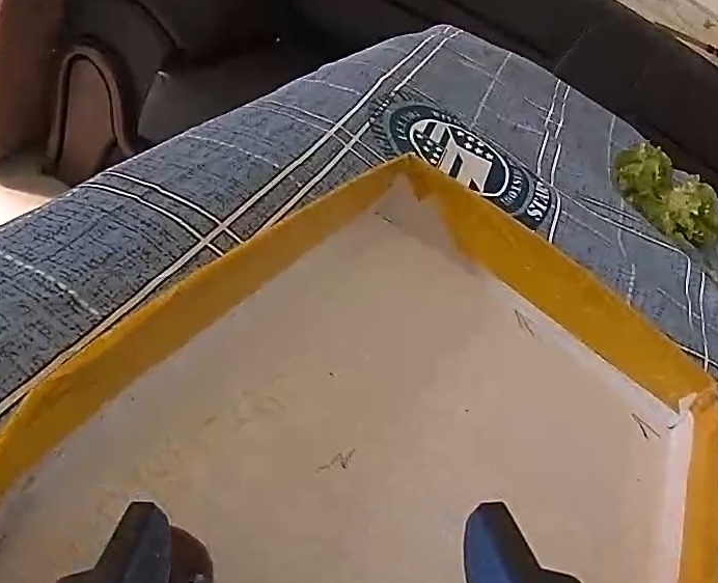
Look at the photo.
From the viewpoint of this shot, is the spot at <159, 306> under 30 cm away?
yes

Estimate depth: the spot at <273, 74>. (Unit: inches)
Its depth is about 53.6 in.

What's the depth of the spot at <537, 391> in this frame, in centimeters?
The depth is 31.5 cm.

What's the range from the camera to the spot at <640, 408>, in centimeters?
I'd say 34.5 cm.

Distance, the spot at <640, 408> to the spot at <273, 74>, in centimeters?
Around 121.0 cm, point to point.

